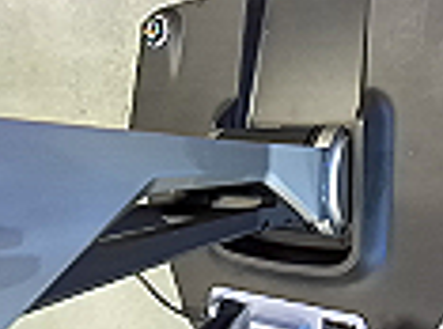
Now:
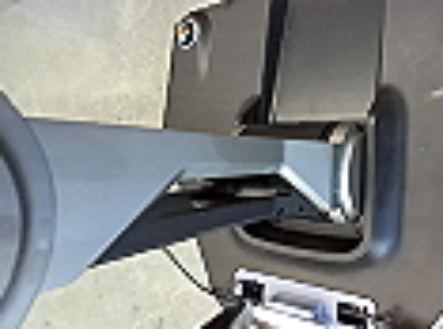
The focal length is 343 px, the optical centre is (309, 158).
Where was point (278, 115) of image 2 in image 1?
[256, 118]
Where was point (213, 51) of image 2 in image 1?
[185, 50]
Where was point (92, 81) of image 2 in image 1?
[50, 83]
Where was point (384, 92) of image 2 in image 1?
[369, 95]
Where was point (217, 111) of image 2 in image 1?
[190, 114]
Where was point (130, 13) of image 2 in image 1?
[93, 10]
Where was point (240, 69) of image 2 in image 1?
[214, 70]
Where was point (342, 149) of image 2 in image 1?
[331, 153]
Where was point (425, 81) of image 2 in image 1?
[414, 82]
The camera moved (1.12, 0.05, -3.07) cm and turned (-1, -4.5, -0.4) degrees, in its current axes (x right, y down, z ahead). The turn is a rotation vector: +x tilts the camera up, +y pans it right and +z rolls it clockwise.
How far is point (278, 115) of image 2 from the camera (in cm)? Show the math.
In image 1: (256, 118)
Lens distortion: small
Corrected for the turn = (256, 118) rotated by (1, 4.5, 0.4) degrees = (284, 112)
Parallax in x = 284 - 278 = 6 px, too small to triangulate
Depth by eye ≈ 55.4 cm
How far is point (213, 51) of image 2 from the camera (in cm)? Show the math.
In image 1: (185, 50)
Lens distortion: small
Corrected for the turn = (185, 50) rotated by (1, 4.5, 0.4) degrees = (215, 45)
Parallax in y = 45 - 51 = -6 px, too small to triangulate
Depth by eye ≈ 60.0 cm
